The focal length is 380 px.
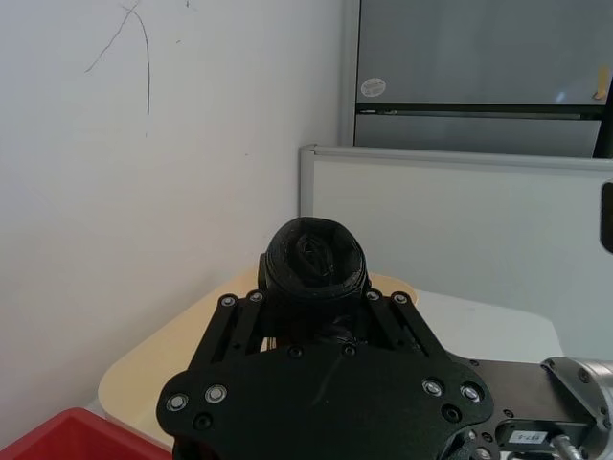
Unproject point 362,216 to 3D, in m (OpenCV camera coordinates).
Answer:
(0.124, -0.034, 0.822)

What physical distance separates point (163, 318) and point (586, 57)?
41.85 inches

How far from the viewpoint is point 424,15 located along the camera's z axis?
0.960 metres

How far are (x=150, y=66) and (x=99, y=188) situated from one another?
15.3 centimetres

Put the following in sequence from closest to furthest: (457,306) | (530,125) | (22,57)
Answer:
1. (22,57)
2. (457,306)
3. (530,125)

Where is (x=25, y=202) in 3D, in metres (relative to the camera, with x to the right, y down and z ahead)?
(-0.246, -0.025, 0.327)

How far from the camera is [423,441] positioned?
0.104 m

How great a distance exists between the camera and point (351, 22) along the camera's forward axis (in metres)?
1.007

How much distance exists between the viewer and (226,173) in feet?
1.962

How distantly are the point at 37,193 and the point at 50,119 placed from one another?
68mm

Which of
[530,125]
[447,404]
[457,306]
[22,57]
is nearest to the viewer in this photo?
[447,404]

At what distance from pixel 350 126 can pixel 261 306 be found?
0.998m

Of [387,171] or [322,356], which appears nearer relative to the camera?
[322,356]

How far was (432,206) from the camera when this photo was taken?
767 millimetres

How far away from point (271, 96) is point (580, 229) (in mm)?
623

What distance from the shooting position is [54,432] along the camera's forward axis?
32.5 centimetres

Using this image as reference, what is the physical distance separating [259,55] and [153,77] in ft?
0.790

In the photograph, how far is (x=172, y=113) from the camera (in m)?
0.472

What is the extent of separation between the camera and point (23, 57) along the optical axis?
311 mm

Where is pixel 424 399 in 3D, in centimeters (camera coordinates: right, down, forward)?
(3.7, 5.1, 11.5)

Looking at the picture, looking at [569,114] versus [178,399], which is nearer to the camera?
[178,399]

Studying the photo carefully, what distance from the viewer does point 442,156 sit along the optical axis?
72.4cm

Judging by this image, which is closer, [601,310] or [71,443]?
[71,443]
